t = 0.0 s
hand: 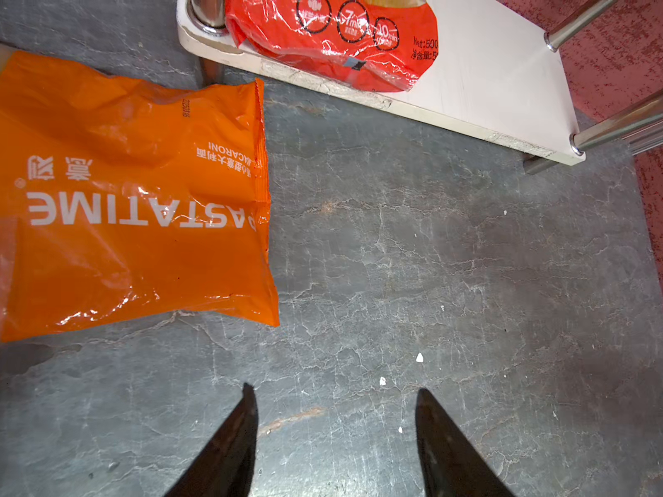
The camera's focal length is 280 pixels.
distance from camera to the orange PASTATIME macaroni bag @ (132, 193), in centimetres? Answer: 15.8
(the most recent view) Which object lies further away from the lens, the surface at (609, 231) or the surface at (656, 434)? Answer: surface at (609, 231)
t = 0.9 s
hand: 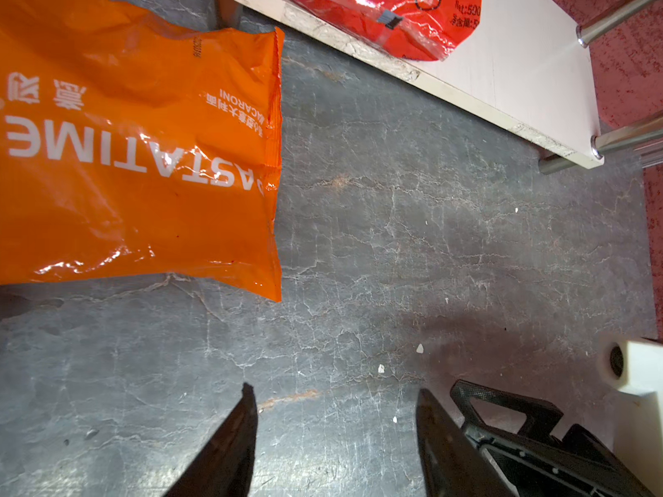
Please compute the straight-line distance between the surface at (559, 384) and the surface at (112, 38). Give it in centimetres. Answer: 54.6
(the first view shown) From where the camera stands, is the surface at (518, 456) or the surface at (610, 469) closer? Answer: surface at (518, 456)
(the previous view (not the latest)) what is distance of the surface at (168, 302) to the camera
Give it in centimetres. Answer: 16.4
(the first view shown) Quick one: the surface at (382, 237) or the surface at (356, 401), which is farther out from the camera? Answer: surface at (382, 237)
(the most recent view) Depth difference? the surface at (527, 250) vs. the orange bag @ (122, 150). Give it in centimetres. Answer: 23.8
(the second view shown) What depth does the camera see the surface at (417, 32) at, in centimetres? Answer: 18.1
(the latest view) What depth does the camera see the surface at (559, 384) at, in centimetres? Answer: 36.7
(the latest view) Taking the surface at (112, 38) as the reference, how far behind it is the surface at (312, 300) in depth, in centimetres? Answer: 8.0
